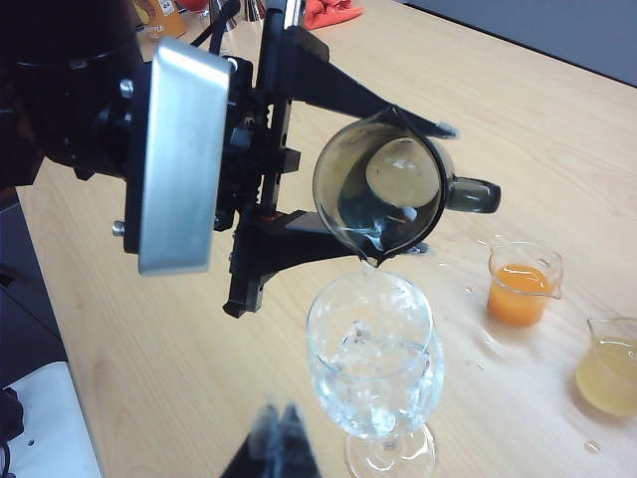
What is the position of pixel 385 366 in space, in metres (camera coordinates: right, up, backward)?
(0.033, -0.070, -0.244)

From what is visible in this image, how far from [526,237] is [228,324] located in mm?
335

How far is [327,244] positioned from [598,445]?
11.67 inches

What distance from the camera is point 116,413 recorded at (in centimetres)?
43.5

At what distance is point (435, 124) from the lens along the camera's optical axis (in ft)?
0.648

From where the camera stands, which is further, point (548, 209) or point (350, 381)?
point (548, 209)

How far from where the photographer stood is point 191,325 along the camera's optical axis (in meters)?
0.490

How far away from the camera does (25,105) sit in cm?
21.1

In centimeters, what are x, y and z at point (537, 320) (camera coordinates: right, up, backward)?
(19.9, -7.7, -42.3)

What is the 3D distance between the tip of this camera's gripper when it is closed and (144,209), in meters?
0.075

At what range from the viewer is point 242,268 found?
22.1cm

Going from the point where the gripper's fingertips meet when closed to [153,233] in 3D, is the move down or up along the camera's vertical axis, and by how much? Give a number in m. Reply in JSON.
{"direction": "up", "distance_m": 0.038}

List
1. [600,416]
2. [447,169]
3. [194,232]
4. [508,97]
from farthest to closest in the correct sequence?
[508,97] > [600,416] > [447,169] > [194,232]

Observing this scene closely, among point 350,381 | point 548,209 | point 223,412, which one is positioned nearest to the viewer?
point 350,381

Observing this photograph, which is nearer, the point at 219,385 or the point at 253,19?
the point at 219,385

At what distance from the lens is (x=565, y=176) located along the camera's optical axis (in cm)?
54.4

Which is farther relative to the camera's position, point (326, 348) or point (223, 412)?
point (223, 412)

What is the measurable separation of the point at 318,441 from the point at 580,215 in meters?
0.368

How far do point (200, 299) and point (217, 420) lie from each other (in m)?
0.144

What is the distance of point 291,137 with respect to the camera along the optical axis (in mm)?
688

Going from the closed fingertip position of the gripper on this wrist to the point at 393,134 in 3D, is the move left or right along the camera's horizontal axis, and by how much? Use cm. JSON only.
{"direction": "right", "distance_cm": 3.9}

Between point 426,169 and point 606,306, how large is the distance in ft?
1.101

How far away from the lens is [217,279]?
1.726 ft

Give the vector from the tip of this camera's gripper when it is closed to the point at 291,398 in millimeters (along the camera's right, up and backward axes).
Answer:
(-22, -111, -321)

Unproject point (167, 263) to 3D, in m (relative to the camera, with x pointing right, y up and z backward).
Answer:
(-0.050, -0.008, -0.144)

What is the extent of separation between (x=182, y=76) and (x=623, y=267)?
18.57 inches

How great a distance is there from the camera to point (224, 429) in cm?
40.9
